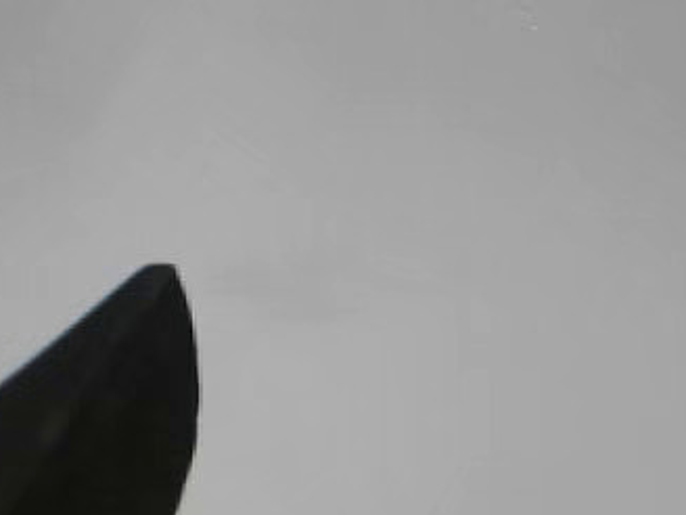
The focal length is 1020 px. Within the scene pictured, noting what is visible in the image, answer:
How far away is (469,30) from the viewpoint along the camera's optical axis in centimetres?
40.7

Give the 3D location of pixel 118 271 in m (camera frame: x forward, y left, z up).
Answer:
(0.363, 0.075, -0.004)

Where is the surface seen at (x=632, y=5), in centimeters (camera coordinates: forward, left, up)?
(40.7, -11.9, 10.4)

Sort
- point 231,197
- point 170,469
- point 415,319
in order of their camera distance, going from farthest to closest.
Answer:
point 231,197, point 415,319, point 170,469

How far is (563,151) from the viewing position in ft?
1.216

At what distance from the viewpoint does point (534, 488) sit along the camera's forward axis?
0.308m

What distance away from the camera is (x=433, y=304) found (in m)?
0.343

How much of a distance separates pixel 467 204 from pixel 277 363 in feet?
0.281

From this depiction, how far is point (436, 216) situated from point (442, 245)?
0.48 inches

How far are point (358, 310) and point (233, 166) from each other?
0.077m

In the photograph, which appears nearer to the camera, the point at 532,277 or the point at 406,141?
the point at 532,277

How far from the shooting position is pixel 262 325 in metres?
0.346

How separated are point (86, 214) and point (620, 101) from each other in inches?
7.84

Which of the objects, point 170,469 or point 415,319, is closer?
point 170,469

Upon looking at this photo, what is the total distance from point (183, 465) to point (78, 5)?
13.76 inches

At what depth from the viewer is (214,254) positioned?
1.189ft

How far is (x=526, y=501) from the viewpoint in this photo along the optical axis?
0.307m

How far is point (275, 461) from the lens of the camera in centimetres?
32.2

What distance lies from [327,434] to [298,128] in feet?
0.396

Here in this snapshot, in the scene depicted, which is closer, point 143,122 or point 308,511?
point 308,511

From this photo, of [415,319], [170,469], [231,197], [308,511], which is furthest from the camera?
[231,197]

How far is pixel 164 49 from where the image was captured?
1.366 feet

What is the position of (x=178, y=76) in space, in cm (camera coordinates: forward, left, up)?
(40.8, 6.4, 7.1)
